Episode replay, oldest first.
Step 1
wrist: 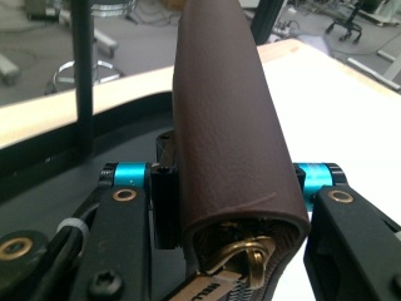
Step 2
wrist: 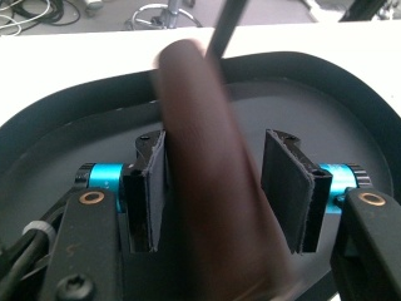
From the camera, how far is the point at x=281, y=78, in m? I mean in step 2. About 0.237 meters from the camera.
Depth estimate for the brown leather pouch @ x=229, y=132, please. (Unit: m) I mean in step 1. The depth is 0.082 meters.
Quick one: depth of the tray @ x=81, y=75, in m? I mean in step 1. 0.175 meters or so.
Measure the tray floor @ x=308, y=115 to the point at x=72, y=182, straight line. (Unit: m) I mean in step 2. My estimate is 0.189 meters.
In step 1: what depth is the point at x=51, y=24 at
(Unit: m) I'd estimate 1.576 meters.
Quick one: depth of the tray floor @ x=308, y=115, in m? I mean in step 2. The depth is 0.231 meters.
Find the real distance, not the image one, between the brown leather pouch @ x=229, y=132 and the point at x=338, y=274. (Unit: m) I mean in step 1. Close to 0.047 meters.
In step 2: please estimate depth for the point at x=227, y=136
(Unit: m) Depth: 0.126 meters.
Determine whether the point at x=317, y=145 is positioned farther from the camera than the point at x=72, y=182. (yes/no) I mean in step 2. Yes
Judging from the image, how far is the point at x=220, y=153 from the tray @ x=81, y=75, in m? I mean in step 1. I get 0.137 meters.
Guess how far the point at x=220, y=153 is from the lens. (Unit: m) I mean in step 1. The camera is 0.079 meters from the point at x=220, y=153.
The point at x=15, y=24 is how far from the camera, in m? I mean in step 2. Depth: 0.952 meters.
